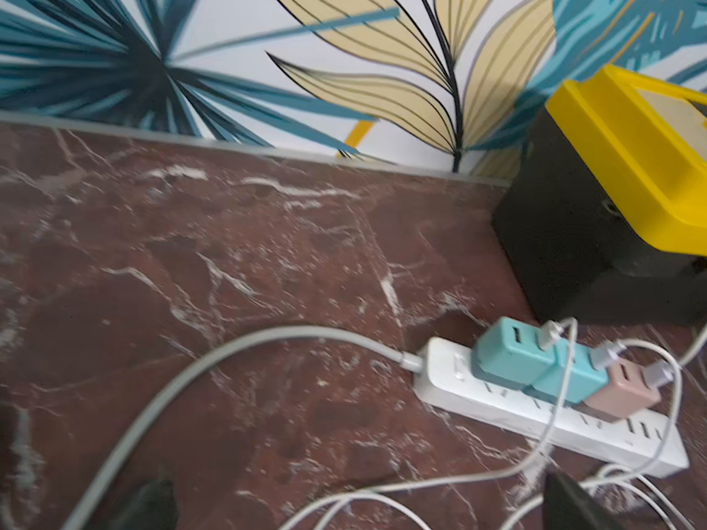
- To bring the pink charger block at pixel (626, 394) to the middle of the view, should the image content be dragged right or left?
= left
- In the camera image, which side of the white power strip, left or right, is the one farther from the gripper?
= right
